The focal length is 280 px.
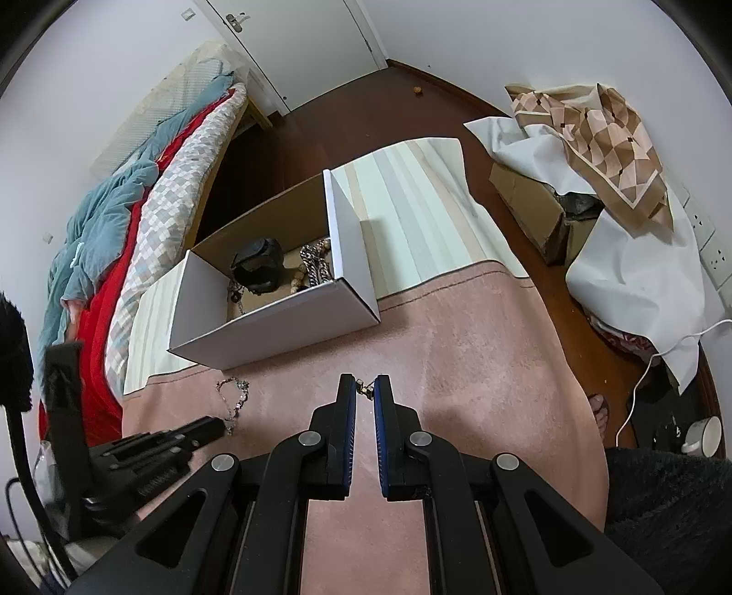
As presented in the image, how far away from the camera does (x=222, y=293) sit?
0.967 ft

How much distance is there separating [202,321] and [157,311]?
0.221 m

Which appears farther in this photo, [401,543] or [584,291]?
[584,291]

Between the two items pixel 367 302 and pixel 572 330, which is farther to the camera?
pixel 572 330

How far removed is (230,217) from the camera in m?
1.283

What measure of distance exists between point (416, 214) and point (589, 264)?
1.504 feet

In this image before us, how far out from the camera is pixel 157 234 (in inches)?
20.51

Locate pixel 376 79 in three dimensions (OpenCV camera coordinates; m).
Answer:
(0.086, -1.664, 1.520)

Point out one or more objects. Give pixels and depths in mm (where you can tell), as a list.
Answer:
- mug (705, 435)
- pink cloth (458, 366): 182 mm
- box (275, 330): 201 mm

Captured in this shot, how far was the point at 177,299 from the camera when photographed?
23.0 centimetres

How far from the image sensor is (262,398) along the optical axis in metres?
0.231

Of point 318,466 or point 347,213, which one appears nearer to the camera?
point 318,466

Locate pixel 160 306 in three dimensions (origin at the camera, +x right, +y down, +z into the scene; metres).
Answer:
(-0.337, -0.007, 0.380)

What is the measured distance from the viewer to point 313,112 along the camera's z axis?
1.569 m

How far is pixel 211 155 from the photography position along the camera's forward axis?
811mm

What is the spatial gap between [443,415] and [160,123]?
2.419 meters

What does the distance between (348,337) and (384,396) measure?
0.408 feet

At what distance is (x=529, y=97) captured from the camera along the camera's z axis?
0.479 m
